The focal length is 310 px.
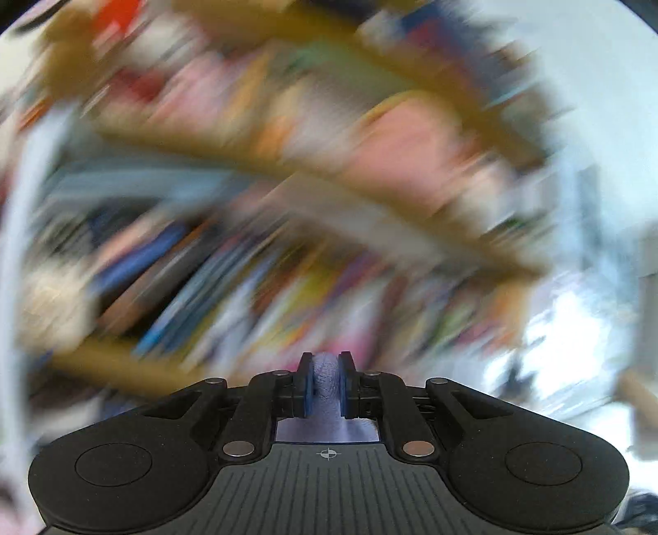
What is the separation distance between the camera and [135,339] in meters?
0.353

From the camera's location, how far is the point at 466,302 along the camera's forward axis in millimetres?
555

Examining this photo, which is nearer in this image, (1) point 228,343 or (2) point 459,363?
(1) point 228,343

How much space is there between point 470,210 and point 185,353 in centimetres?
49.7

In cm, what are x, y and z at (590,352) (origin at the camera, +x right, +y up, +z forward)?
(162.0, -42.4, 136.0)

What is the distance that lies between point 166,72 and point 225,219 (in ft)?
0.788

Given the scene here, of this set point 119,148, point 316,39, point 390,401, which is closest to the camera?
point 390,401

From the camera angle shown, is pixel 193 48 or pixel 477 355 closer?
pixel 193 48

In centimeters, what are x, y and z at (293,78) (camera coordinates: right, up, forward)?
(-6.2, 35.4, 44.2)

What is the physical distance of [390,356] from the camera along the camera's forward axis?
0.492 m

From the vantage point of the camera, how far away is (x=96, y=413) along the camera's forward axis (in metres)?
0.295

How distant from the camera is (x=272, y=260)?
436 millimetres

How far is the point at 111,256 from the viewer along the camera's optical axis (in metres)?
0.322

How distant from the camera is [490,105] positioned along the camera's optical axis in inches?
18.34

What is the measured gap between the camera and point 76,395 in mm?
307

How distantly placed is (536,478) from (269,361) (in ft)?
1.357

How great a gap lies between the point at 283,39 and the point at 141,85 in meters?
0.243

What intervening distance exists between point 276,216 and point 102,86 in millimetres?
316

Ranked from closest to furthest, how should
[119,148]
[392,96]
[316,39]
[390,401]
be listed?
[390,401] < [119,148] < [316,39] < [392,96]

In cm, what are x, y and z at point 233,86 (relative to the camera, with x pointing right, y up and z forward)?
(-15.4, 31.7, 40.0)

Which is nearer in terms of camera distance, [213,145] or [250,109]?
[213,145]

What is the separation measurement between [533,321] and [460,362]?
31.3 centimetres

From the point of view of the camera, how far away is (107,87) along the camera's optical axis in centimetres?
26.3
